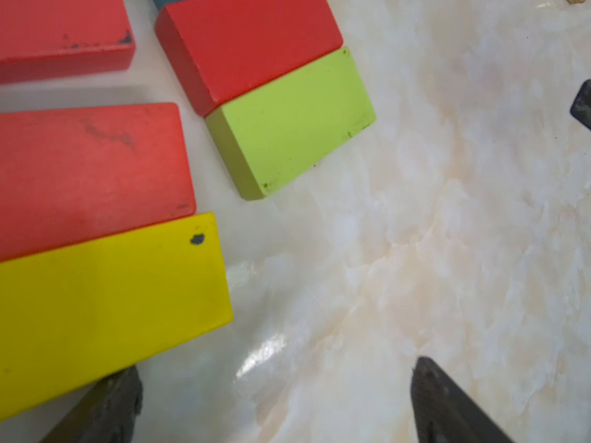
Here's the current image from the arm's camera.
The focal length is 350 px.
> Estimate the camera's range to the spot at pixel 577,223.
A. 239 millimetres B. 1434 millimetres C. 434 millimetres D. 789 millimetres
A
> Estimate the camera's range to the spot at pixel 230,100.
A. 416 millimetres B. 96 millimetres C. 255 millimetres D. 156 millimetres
B
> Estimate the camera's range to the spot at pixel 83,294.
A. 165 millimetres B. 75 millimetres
B
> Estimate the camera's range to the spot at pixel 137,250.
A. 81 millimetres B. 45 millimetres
A
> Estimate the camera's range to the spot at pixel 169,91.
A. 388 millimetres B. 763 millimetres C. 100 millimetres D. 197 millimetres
C
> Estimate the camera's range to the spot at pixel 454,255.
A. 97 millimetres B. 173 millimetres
B
